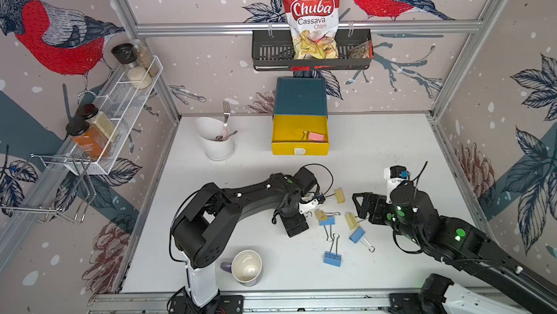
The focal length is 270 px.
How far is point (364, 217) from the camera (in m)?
0.664
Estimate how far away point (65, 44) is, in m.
0.699
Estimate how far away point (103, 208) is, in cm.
82.0
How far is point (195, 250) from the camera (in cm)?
47.6
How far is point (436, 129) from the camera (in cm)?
121.7
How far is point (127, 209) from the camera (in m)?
0.922
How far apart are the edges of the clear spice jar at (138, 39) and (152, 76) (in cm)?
11.8
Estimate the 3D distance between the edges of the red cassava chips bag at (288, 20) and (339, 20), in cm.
16.0
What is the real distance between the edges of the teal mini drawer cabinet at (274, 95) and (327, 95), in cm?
19.3
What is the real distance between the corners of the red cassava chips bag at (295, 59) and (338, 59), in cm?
14.2
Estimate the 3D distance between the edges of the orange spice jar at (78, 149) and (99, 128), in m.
0.064
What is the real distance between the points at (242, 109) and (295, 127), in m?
0.377
